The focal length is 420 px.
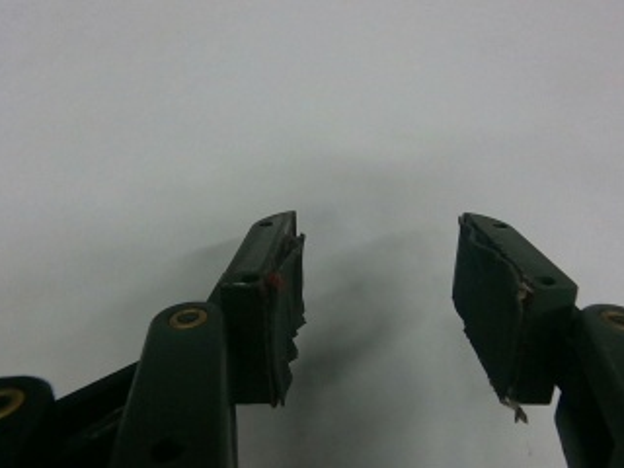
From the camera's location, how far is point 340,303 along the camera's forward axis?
0.13 m

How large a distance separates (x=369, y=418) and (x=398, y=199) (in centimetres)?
6.9

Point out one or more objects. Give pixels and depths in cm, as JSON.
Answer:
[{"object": "table cover", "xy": [219, 96], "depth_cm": 15.9}]

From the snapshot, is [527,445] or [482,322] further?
[527,445]

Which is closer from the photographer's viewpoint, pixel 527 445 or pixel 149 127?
pixel 527 445

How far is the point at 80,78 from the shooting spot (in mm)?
161

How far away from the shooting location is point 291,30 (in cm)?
17.5

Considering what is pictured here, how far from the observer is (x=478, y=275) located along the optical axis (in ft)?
0.29

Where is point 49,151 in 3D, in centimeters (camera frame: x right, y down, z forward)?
(-8.8, -2.8, 14.7)

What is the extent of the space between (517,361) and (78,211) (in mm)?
131

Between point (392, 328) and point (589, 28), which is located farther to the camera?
point (589, 28)

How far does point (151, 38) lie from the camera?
0.17 meters

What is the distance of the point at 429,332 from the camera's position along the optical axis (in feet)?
0.40

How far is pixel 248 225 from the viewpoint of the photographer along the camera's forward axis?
0.449 feet

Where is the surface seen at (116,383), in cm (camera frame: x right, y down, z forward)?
(-3.0, 2.3, 6.7)

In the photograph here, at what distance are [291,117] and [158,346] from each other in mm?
109

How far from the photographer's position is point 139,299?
0.13 metres

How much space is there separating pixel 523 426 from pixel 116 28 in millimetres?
201
